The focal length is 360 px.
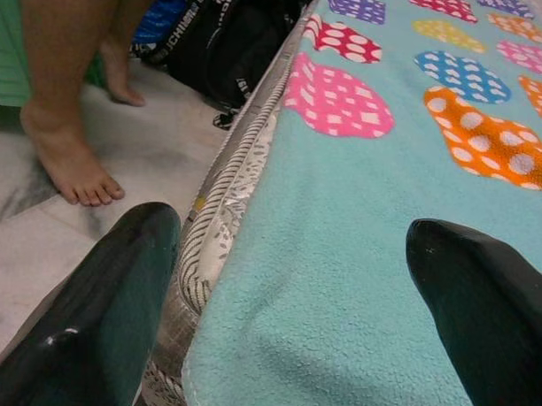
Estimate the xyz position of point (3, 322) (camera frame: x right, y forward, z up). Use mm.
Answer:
(-415, 559, -185)

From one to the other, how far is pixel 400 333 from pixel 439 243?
11.8 cm

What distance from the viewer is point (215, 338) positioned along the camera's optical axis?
0.159 metres

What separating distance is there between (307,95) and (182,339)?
9.50 inches

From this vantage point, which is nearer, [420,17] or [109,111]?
[420,17]

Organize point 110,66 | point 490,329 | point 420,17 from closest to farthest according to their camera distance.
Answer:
point 490,329, point 420,17, point 110,66

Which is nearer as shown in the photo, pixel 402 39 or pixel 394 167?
pixel 394 167

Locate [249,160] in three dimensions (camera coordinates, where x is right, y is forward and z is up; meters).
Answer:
(-0.016, 0.270, 0.032)

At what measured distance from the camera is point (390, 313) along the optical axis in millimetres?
191

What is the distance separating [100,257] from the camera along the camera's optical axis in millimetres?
70

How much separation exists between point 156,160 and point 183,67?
347mm

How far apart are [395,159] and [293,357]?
194mm

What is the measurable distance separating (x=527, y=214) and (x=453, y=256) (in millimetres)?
255

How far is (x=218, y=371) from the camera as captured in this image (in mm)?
152

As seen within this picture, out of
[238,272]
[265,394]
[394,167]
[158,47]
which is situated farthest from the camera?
[158,47]

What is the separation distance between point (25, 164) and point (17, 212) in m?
0.141

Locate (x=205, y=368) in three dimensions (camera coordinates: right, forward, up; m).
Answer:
(-0.027, 0.152, -0.070)

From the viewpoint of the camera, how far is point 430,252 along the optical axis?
0.294 ft

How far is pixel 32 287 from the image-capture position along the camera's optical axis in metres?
0.603

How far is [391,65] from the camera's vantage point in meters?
0.446

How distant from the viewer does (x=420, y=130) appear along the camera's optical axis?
34.1cm

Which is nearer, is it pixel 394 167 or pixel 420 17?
pixel 394 167

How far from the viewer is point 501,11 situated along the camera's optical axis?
0.794m
